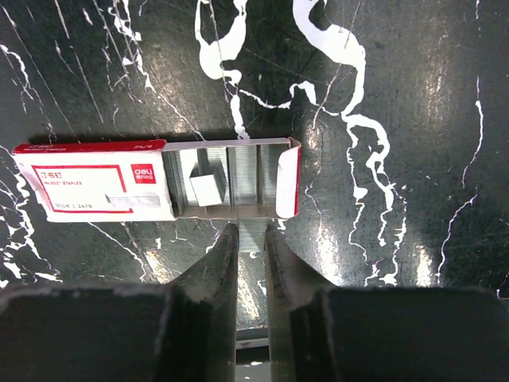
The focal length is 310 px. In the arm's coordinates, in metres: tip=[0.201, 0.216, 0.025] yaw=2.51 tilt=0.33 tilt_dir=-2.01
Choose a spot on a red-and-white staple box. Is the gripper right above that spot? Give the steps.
Red-and-white staple box: at (95, 187)
Spot straight below the gripper: (255, 222)
Gap right in the picture ≈ -0.075 m
Gap up in the picture ≈ 0.022 m
Picture right, in the arm's axes = (cos(yaw), sin(yaw)) = (cos(2.51), sin(2.51)) = (-0.807, 0.590)
Picture up, in the arm's axes = (-sin(yaw), cos(yaw)) = (-0.590, -0.807)
Move = gap right * picture right + gap up * picture up = -0.075 * (-0.807, 0.590) + 0.022 * (-0.590, -0.807) = (0.048, -0.062) m
Target = tip + move = (0.201, 0.216) + (0.048, -0.062) = (0.249, 0.154) m
Distance to move = sqrt(0.048^2 + (-0.062)^2) = 0.078 m
Lined up (within 0.02 m)? 0.078 >= 0.02, so no
